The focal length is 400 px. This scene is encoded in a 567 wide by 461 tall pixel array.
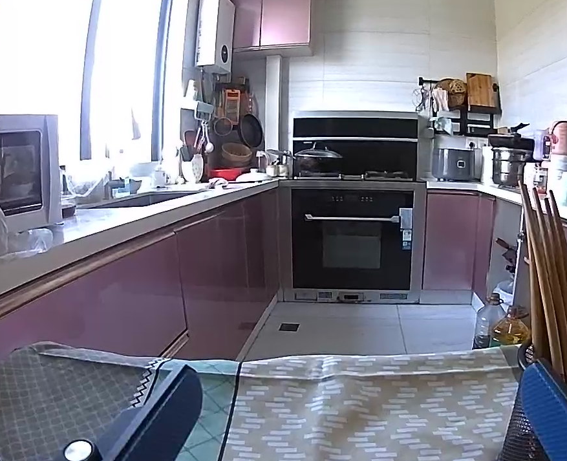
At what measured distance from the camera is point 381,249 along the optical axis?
240.6 centimetres

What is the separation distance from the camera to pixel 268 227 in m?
2.418

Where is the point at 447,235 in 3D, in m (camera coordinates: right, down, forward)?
(0.998, 0.022, 2.302)

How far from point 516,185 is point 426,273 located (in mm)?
802

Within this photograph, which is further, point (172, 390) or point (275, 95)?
point (275, 95)

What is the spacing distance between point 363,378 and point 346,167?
244.5cm

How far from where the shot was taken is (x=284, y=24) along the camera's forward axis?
2.534 meters

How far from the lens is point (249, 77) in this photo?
287.6cm

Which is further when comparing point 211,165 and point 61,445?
point 211,165

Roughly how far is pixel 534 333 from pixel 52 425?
1.299 feet

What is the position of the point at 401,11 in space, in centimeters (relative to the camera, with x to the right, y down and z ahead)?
(81.7, -168.3, 260.4)

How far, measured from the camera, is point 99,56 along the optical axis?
5.442ft

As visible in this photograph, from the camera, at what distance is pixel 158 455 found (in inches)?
3.26

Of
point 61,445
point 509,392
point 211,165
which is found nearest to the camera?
point 61,445

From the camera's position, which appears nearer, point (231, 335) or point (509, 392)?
point (509, 392)

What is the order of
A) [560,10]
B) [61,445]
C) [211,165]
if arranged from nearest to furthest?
[61,445], [560,10], [211,165]

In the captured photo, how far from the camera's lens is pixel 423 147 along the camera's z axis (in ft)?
8.768

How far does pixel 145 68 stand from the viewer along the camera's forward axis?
6.947 ft

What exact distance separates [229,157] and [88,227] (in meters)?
1.998

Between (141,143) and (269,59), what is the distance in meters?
1.182

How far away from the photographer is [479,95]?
2.549m

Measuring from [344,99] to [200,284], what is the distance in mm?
2008

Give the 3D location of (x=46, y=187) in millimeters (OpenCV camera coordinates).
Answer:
(-522, -97, 752)
